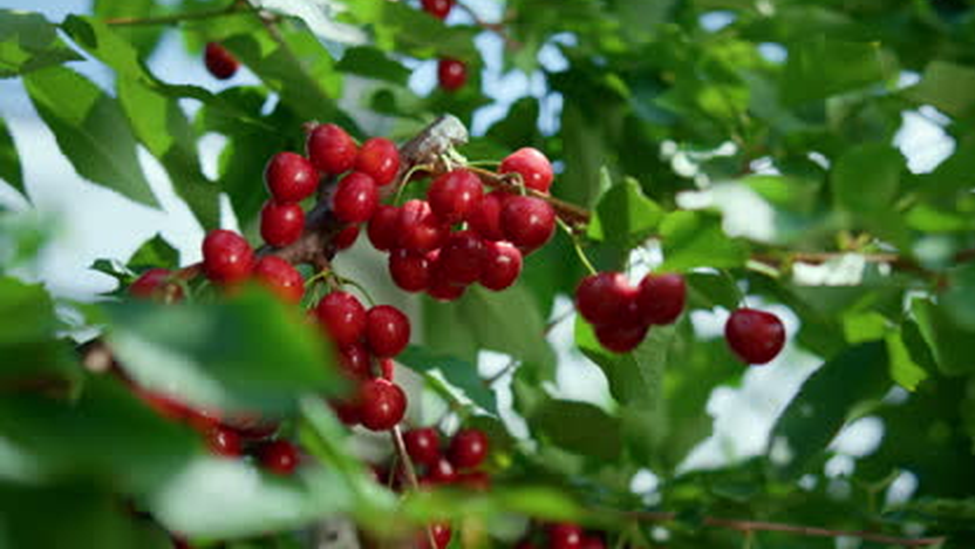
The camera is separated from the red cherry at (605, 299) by 55.2 cm.
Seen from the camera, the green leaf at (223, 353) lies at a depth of 34.5 cm.
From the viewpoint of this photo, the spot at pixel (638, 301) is 54.7 cm away.
